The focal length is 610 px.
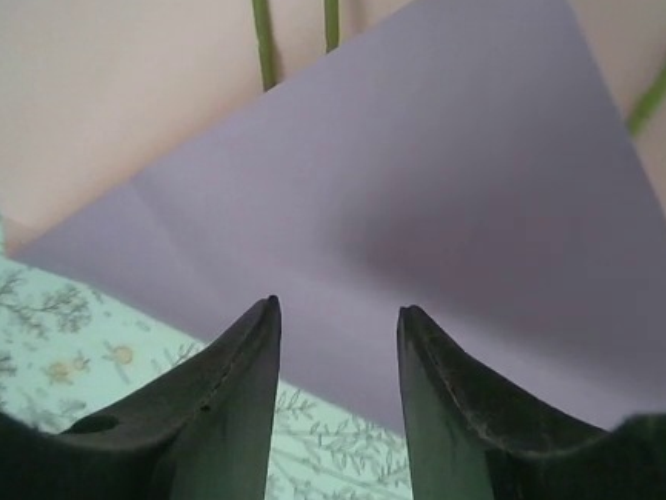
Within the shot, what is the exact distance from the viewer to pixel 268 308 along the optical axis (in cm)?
14.0

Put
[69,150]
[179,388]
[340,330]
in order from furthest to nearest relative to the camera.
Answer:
[69,150]
[340,330]
[179,388]

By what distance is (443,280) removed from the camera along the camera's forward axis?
21.7 centimetres

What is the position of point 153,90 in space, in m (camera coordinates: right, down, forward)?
(-0.074, -0.066, 0.248)

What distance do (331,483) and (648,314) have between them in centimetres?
14.1

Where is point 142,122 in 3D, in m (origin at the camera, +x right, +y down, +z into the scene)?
(-0.080, -0.053, 0.252)

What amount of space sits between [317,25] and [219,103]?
1.98 inches

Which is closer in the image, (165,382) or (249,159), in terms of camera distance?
(165,382)

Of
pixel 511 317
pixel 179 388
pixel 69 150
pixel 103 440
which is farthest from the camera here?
pixel 69 150

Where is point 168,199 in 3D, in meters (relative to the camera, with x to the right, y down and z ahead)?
(-0.069, -0.021, 0.254)

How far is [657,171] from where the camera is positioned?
0.188 m

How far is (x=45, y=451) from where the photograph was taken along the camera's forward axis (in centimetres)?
4.1

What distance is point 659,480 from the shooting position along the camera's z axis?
33 mm

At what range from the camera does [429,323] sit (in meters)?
0.127

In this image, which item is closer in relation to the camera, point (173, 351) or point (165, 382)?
point (165, 382)

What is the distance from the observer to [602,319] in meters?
0.200

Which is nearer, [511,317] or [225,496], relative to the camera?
[225,496]

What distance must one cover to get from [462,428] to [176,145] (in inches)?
8.01

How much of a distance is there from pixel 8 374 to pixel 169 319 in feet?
0.351

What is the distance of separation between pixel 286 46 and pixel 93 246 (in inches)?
5.00

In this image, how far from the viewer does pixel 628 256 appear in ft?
0.637

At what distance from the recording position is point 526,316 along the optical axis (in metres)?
0.208

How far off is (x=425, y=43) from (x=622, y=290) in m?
0.105
